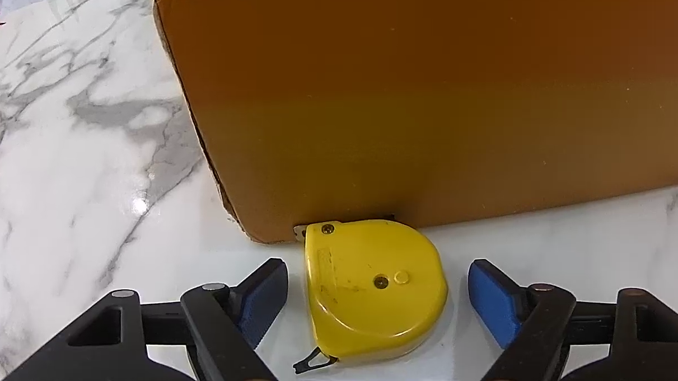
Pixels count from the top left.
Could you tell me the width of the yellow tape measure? 0.043 m
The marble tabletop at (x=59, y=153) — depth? 0.194 m
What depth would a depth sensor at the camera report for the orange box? 0.110 m
